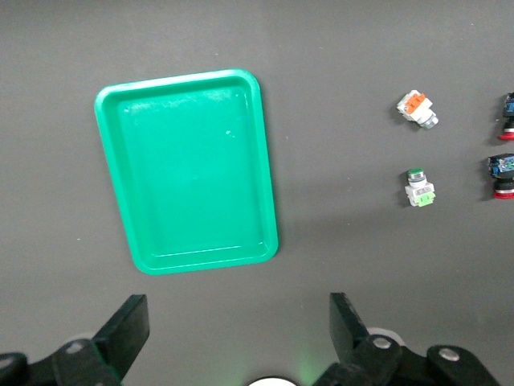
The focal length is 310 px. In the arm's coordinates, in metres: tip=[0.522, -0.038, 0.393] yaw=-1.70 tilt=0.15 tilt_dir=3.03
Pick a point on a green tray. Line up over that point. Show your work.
Green tray: pixel (189, 173)
Going straight down, the gripper lands at: (252, 179)
Error right in the picture ≈ -0.111 m
Error up in the picture ≈ 0.014 m
Picture right, in the arm's axes = (cos(yaw), sin(yaw)) = (cos(-1.70), sin(-1.70)) = (-0.129, -0.992)
Picture up, in the arm's axes = (-sin(yaw), cos(yaw)) = (0.992, -0.129)
Move = error right × picture right + error up × picture up = -0.111 × (-0.129, -0.992) + 0.014 × (0.992, -0.129) = (0.028, 0.108) m
Target = tip + move = (0.522, -0.038) + (0.028, 0.108) = (0.550, 0.070) m
Length of the move = √(0.028² + 0.108²) = 0.112 m
Lined up to begin with (within 0.02 m)? 0.112 ≥ 0.02, so no
